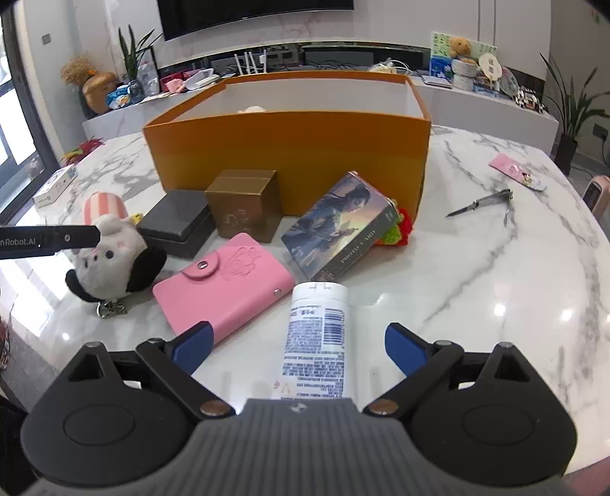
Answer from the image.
If the wrist camera were aimed at the white tube, which way should it pan to aim at the pink card at pixel <515, 168>, left or right? Right
If I tell you to grab whichever is farther left in the image, which do you take, the white tube or the pink wallet? The pink wallet
If I poke the right side of the pink card at pixel <515, 168>, as seen in the image, does it move closer to the pink wallet? Yes
